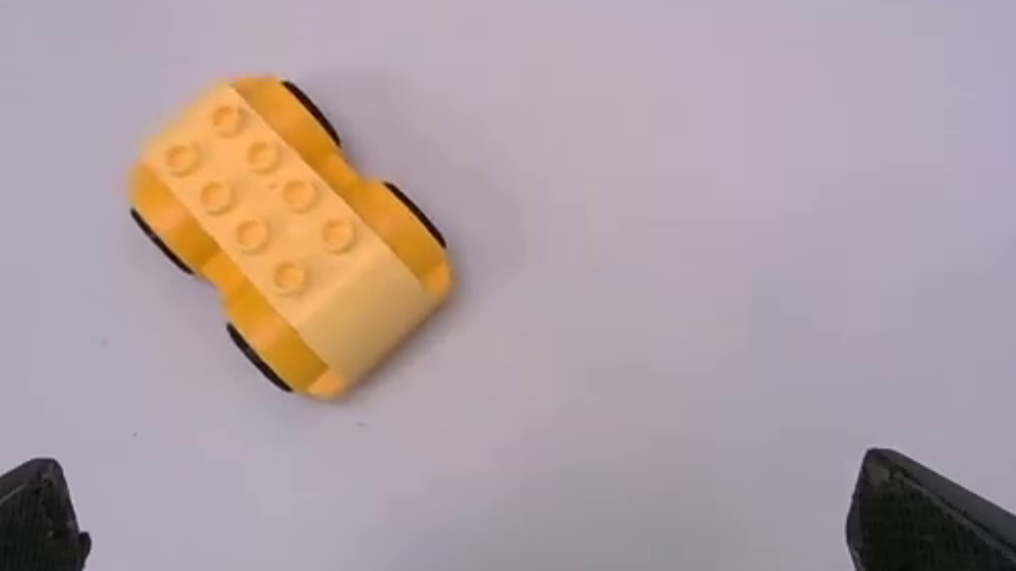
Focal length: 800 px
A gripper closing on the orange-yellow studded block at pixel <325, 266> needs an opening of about 5.1 centimeters.
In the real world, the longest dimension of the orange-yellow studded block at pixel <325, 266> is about 8.7 centimeters.
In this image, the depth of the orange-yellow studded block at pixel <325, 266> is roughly 20.4 centimeters.
